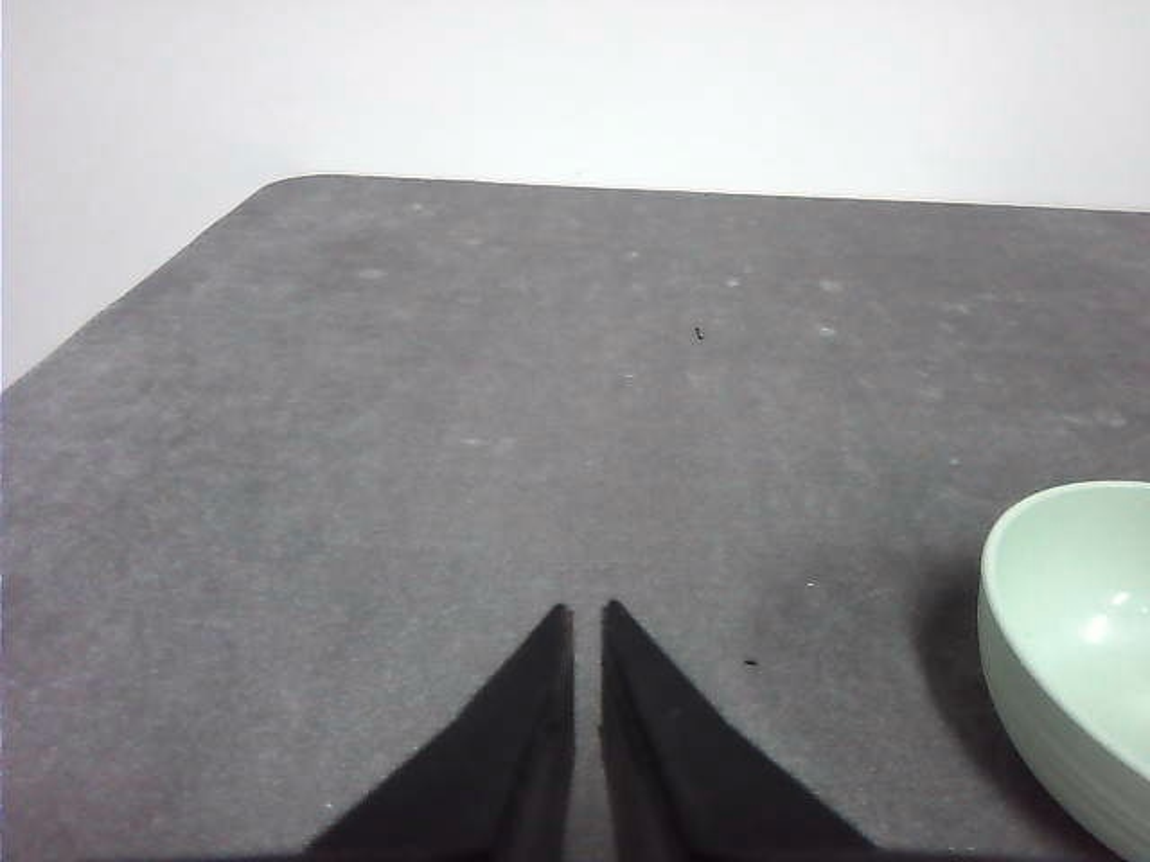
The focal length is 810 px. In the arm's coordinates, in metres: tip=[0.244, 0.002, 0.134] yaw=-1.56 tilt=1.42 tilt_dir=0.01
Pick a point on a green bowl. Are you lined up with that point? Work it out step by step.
Green bowl: at (1079, 647)
Spot straight below the gripper: below the picture
Error right in the picture ~ 0.164 m
Error up in the picture ~ 0.111 m
Picture right, in the arm's axes = (cos(yaw), sin(yaw)) = (cos(-1.56), sin(-1.56)) = (0.011, -1.000)
Picture up, in the arm's axes = (-sin(yaw), cos(yaw)) = (1.000, 0.011)
Move = error right * picture right + error up * picture up = 0.164 * (0.011, -1.000) + 0.111 * (1.000, 0.011) = (0.113, -0.163) m
Target = tip + move = (0.244, 0.002) + (0.113, -0.163) = (0.357, -0.161) m
Distance to move = sqrt(0.113**2 + (-0.163)**2) = 0.198 m
Lined up (within 0.02 m)? 0.198 >= 0.02, so no
